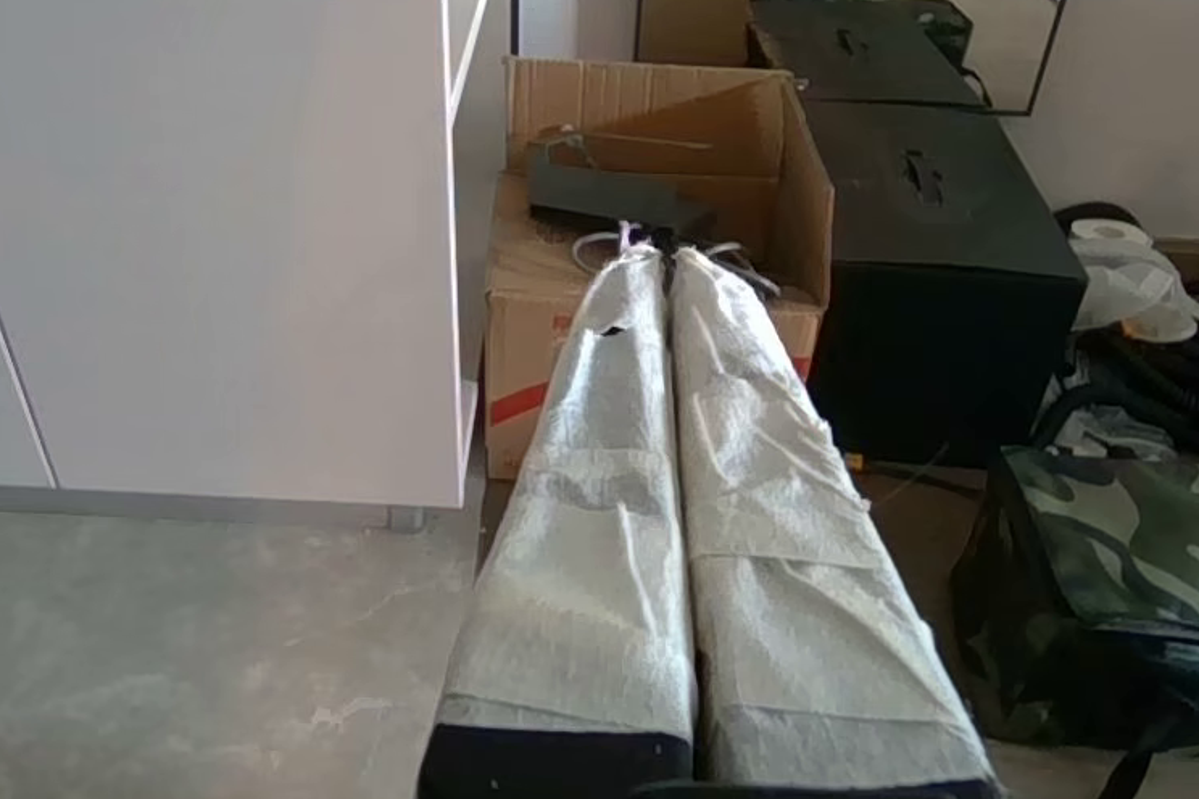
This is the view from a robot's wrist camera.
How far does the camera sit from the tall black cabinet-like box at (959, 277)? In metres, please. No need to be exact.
Somewhere near 0.97 metres.
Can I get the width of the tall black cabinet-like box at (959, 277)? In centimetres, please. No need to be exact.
Maybe 23 centimetres.
